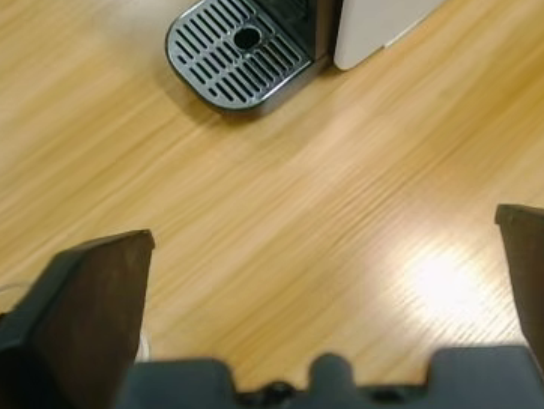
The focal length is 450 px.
How far is the drip tray at pixel (229, 51) from me, looking through this camera?
A. 266.2 centimetres B. 128.7 centimetres C. 62.2 centimetres D. 30.1 centimetres
D
Set the gripper width for the drip tray at pixel (229, 51): how wide is it?
A. 4.2 centimetres B. 8.2 centimetres
B
